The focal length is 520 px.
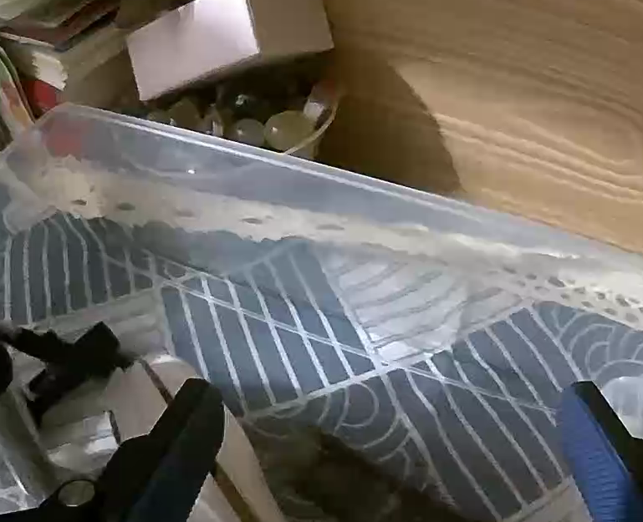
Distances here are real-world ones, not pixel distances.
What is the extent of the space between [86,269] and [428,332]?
0.507 ft

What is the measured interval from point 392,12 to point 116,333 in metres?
0.189

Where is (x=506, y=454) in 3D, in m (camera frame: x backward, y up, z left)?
(-0.164, -0.068, -0.063)

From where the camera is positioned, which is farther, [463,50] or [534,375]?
[463,50]

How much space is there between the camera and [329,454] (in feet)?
0.548

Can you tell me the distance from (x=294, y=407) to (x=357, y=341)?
0.037 metres

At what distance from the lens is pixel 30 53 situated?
0.645ft

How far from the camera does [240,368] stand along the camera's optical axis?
191 mm

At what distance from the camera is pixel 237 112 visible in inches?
8.51

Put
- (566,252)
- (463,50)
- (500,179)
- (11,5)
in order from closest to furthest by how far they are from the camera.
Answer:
1. (566,252)
2. (11,5)
3. (463,50)
4. (500,179)

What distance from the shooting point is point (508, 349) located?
19.2 cm

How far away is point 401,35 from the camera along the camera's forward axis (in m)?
0.229

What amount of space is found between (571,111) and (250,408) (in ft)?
0.622

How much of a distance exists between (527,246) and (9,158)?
0.184m

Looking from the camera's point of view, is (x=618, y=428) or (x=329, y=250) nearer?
(x=618, y=428)

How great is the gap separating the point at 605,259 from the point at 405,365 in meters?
0.086

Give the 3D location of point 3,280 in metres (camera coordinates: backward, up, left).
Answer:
(-0.212, -0.009, 0.152)

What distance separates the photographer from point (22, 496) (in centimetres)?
15.2

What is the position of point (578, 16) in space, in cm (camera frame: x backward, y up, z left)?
(-18.1, 10.5, -10.5)

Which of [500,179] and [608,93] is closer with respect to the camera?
[608,93]

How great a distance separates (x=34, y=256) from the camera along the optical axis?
220mm

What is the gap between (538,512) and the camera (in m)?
0.148

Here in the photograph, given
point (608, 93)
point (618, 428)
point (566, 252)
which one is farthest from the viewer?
point (608, 93)
